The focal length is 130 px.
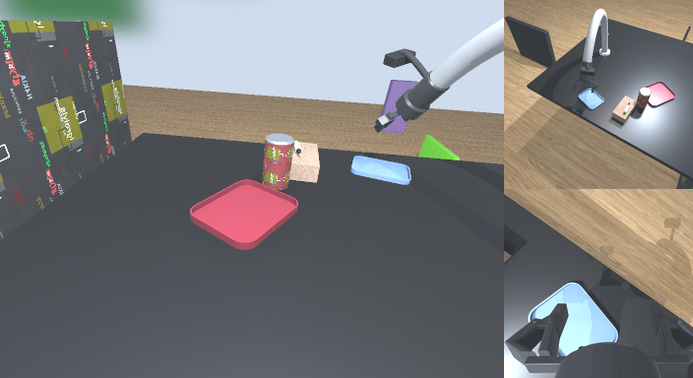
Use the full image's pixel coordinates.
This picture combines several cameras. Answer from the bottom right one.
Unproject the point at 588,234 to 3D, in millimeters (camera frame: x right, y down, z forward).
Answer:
(-77, -413, 1086)

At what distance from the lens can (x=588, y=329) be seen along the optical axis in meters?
0.258

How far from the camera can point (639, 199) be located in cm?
119.3

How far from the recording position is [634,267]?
1.095 meters

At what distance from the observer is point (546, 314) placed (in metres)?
0.254

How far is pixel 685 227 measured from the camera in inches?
47.93

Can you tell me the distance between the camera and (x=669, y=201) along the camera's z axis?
123.5cm

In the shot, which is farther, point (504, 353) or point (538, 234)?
point (538, 234)

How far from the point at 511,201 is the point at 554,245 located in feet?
0.403

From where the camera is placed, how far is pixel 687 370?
0.897 ft

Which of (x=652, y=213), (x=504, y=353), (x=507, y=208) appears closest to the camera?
(x=504, y=353)

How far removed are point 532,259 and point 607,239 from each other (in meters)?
0.919

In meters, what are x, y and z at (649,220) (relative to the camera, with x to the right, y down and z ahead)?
(0.487, -0.593, 1.176)

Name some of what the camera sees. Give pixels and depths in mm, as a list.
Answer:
- tray (579, 320): 259 mm

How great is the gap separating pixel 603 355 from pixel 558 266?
232mm

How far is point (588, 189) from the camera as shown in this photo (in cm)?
114.1

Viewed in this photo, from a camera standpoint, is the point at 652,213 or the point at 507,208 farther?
the point at 652,213

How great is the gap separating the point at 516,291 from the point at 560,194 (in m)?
1.150
